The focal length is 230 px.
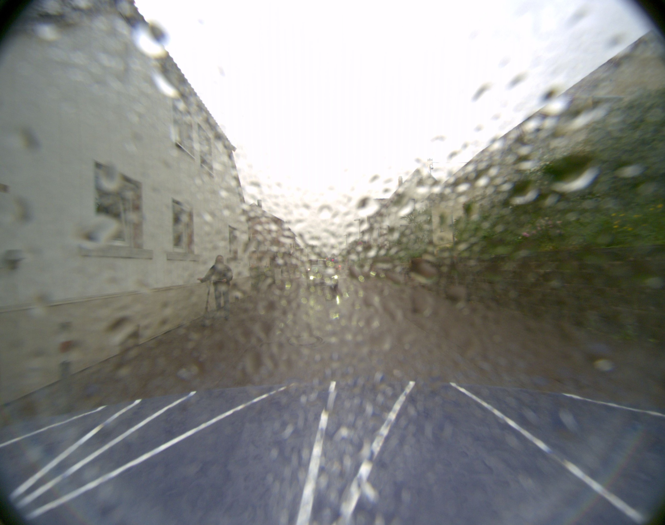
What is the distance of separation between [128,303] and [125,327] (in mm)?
419

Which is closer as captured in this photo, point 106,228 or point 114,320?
point 114,320

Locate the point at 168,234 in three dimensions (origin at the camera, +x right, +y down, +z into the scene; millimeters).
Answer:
(-3769, -706, 5321)

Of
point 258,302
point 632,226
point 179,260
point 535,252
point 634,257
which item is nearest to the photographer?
point 634,257

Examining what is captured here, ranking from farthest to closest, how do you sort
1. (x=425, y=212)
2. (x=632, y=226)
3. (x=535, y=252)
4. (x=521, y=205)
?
(x=425, y=212) > (x=521, y=205) > (x=535, y=252) > (x=632, y=226)

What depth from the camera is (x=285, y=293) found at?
12.6 m

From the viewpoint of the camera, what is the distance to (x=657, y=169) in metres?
4.09

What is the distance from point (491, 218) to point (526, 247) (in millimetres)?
1776

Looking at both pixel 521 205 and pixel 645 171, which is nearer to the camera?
pixel 645 171

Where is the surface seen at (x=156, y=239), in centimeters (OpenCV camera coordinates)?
(-374, -54, 493)

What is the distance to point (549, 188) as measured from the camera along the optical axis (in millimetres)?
6125

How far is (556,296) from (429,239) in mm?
21924

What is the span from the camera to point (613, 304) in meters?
3.79

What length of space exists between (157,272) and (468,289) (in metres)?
8.53

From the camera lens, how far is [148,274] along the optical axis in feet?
15.2

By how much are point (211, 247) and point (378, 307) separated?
586cm

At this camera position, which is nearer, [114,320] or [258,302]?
[114,320]

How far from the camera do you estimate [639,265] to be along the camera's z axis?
138 inches

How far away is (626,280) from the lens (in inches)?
144

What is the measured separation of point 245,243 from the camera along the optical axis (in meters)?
10.9

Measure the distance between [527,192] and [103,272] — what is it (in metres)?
10.0

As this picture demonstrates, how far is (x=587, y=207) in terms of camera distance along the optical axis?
21.8ft

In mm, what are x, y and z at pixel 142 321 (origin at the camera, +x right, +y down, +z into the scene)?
(-3580, 1057, 4362)
